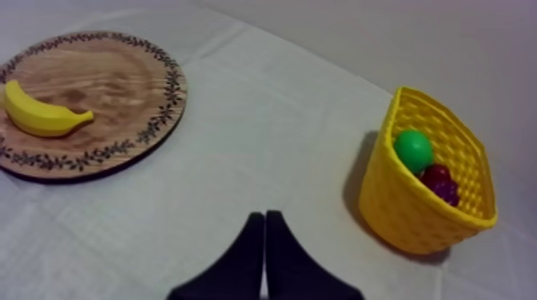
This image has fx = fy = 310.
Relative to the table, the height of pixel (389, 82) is 1.9 cm.
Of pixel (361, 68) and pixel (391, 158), pixel (361, 68) is lower.
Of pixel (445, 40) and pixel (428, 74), pixel (445, 40) is higher.
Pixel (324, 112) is 0.0 cm above the table.
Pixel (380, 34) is 9.8 cm above the table.
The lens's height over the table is 26.5 cm.
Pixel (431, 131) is 6.2 cm above the table.
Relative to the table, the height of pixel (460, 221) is 9.8 cm.
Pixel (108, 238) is 0.0 cm above the table.
